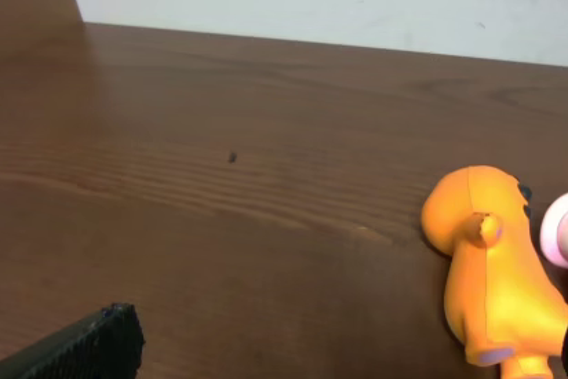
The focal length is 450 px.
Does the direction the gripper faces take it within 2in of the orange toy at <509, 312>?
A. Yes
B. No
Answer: B.
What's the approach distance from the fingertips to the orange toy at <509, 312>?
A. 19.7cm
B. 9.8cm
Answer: B.
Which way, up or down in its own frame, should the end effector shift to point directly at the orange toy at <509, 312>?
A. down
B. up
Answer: A.
